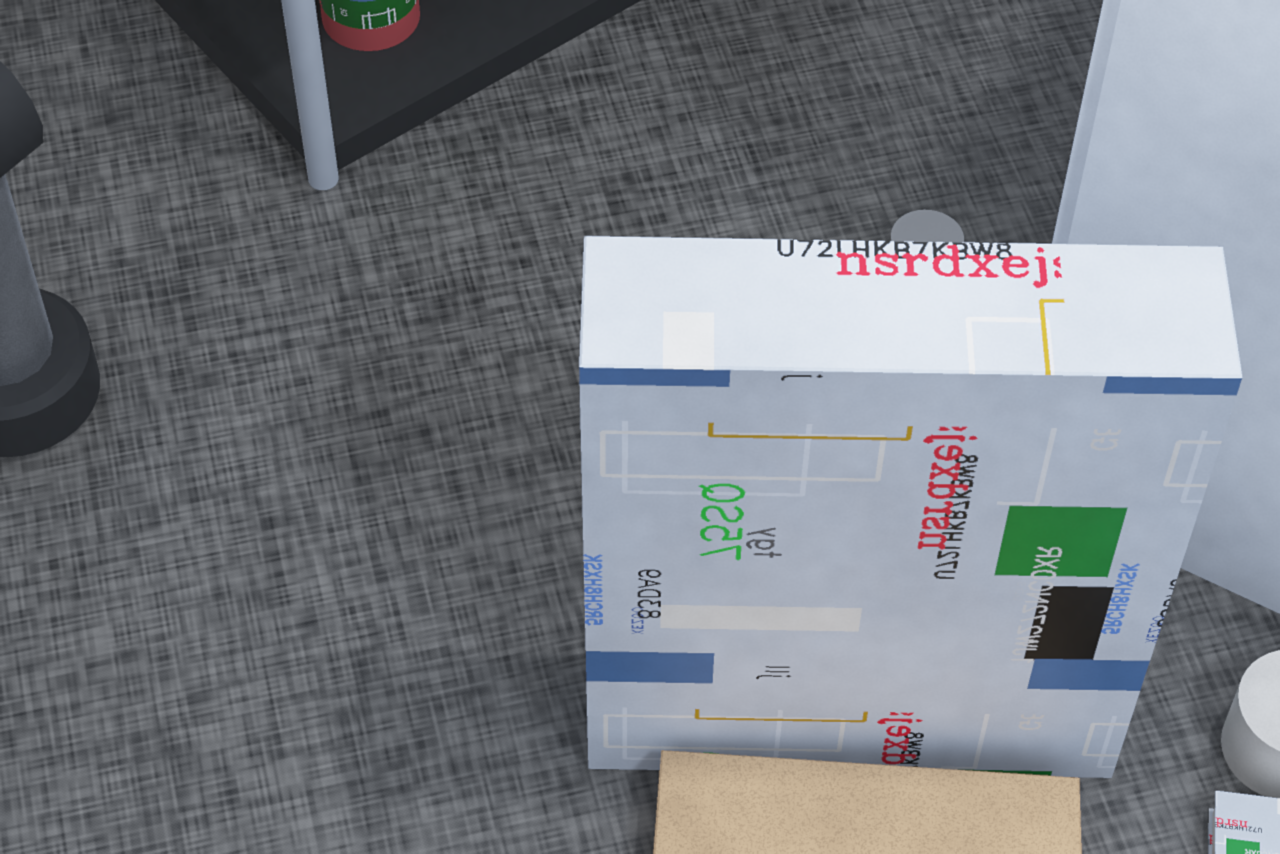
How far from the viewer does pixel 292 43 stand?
1140 mm

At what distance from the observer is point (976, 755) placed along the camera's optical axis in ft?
3.361

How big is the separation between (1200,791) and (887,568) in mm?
208

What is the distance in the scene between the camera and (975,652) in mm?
960

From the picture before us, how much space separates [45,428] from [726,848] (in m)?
0.356

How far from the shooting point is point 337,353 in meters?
1.162

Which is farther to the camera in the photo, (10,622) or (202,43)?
(202,43)

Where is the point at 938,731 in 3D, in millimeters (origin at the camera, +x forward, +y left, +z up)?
(1009, -117, -119)

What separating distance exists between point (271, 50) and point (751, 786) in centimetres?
46.2

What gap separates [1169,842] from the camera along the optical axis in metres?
1.022

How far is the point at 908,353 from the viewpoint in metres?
0.823

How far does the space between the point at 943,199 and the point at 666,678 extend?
341mm

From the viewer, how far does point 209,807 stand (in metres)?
1.029

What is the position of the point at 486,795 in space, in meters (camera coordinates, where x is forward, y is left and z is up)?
(1.032, 0.062, -0.148)

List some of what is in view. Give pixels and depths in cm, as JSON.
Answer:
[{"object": "box", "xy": [889, 493], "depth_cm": 87.5}]

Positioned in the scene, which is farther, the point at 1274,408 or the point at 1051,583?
the point at 1274,408

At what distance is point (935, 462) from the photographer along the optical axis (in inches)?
33.84

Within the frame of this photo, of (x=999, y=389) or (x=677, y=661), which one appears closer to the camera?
(x=999, y=389)
